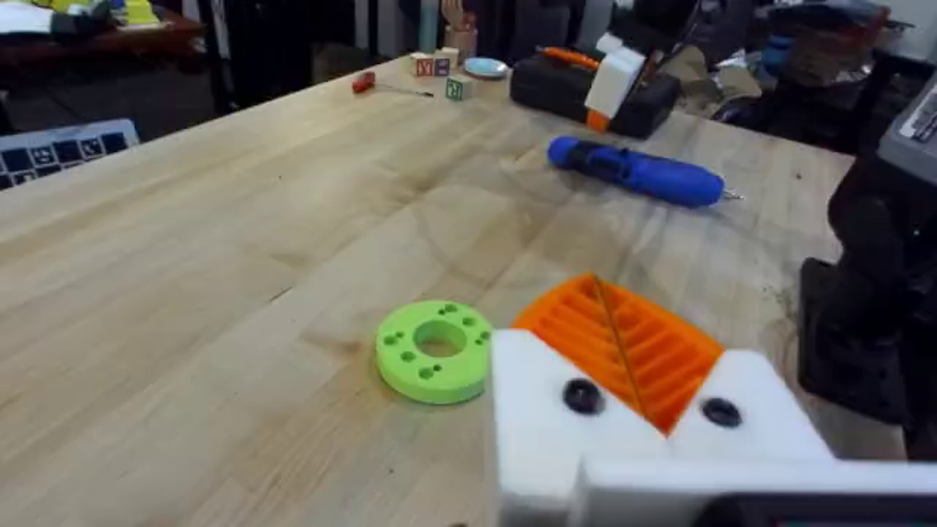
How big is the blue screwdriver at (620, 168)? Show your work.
Real size ≈ 24.3 cm
Endpoints: (548, 150), (741, 198)
Size in pixels = √((741 − 548)² + (198 − 150)²) = 199 px
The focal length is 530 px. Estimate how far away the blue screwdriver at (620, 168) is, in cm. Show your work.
Distance = focal length × real size ÷ size in pixels = 530 × 24.3 ÷ 199 = 64.7 cm
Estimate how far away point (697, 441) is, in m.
0.105
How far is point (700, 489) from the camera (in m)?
0.083
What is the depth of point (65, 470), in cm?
29.3
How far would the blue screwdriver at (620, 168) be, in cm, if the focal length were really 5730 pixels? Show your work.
Distance = focal length × real size ÷ size in pixels = 5730 × 24.3 ÷ 199 = 699.7 cm
